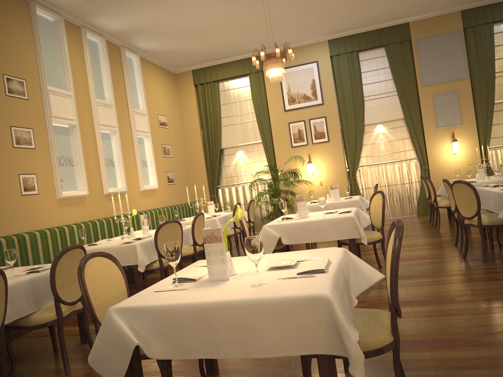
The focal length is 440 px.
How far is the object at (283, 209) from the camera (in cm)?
520.4
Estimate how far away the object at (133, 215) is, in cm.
592.9
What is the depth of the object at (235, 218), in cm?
238.2
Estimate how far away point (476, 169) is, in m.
7.85
